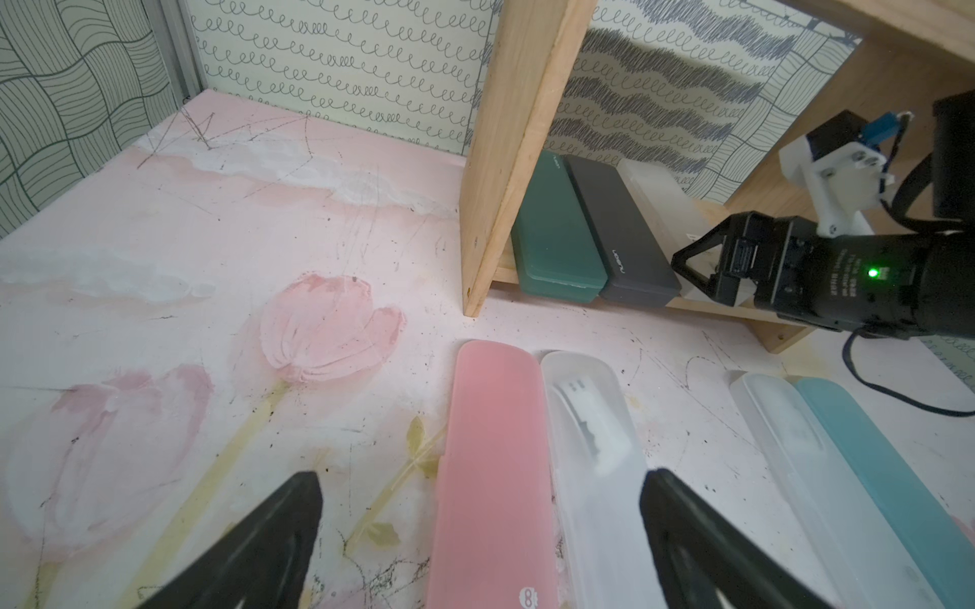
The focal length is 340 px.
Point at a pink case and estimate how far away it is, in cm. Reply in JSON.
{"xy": [492, 559], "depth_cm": 20.0}
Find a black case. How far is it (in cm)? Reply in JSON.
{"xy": [641, 284], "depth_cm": 28.5}
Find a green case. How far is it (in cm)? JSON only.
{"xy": [556, 255], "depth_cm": 28.0}
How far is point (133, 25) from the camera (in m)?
0.405
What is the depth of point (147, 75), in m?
0.430
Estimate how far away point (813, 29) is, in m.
0.462
